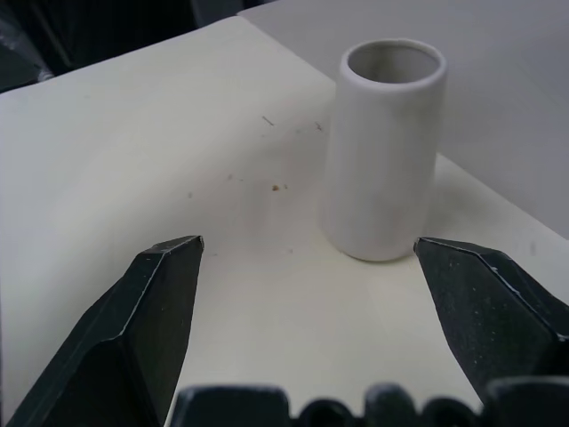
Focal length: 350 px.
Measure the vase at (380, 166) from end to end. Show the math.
Real size ≈ 15.1 cm
Opposite edges: (368, 260), (397, 39)
Size in pixels = sqrt((397 - 368)^2 + (260 - 39)^2) = 223 px
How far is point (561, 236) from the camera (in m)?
0.283
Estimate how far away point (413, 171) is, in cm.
21.9
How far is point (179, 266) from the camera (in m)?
0.084
